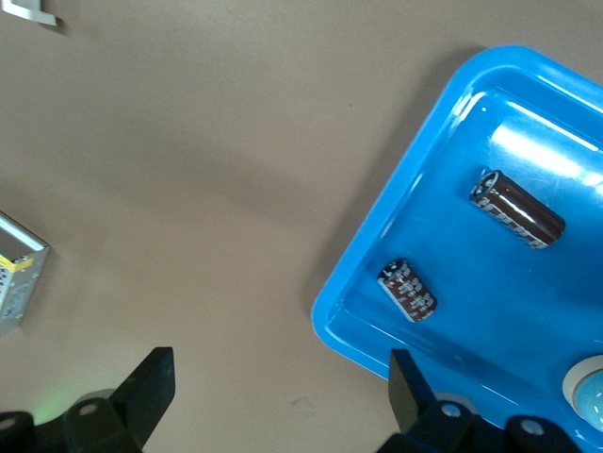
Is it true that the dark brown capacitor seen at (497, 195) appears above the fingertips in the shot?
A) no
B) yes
B
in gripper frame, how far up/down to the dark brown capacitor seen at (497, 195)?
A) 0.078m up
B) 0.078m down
A
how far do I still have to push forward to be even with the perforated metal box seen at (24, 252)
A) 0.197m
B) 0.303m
A
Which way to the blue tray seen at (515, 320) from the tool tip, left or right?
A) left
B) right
B
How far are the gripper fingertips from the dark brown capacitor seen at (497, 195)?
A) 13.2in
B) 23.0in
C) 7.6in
C
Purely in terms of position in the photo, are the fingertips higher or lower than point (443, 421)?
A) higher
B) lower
A
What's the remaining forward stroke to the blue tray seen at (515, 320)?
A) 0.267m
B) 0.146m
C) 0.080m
B
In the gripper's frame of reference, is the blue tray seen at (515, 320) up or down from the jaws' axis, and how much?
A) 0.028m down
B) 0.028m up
A
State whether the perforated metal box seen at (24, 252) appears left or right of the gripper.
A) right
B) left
B
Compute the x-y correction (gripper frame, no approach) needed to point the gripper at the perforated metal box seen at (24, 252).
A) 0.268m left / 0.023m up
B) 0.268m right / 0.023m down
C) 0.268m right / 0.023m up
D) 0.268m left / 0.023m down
A
